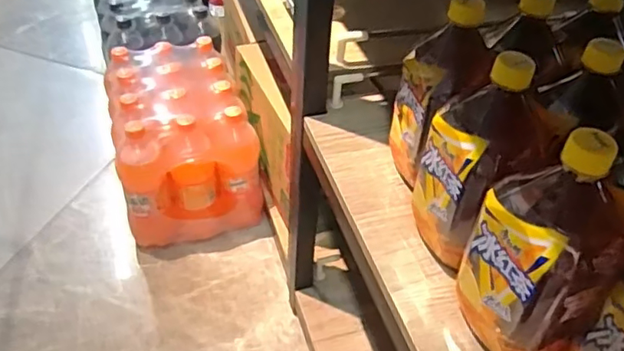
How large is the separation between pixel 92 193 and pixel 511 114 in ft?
3.18

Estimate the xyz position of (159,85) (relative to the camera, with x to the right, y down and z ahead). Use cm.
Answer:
(-27.4, -16.3, 104.3)

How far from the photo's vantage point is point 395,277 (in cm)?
52.8

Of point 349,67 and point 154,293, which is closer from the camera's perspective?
point 349,67

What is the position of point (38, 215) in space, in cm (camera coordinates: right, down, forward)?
(-53.3, 7.7, 115.5)

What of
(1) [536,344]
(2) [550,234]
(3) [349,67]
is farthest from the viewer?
(3) [349,67]

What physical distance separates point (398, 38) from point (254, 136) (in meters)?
0.37

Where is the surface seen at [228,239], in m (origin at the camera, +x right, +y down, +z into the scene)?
(-0.157, 0.121, 1.119)

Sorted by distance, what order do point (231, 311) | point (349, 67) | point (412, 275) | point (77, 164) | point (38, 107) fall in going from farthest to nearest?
point (38, 107)
point (77, 164)
point (231, 311)
point (349, 67)
point (412, 275)

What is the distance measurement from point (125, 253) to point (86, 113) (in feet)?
1.79

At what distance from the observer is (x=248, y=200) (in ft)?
3.54

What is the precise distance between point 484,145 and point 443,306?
154 mm

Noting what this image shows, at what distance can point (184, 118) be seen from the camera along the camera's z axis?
3.170ft

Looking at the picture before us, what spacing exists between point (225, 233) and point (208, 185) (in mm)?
128

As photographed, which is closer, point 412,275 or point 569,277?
point 569,277

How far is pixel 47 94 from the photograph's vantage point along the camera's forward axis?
1503 millimetres

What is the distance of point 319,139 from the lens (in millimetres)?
675

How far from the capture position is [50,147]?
4.421 ft

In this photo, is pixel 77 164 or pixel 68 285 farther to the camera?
pixel 77 164

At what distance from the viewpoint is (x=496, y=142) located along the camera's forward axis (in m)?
0.44

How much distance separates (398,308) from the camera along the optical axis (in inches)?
20.08

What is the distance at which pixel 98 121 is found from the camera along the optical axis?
144.5cm

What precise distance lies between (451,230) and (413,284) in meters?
0.06
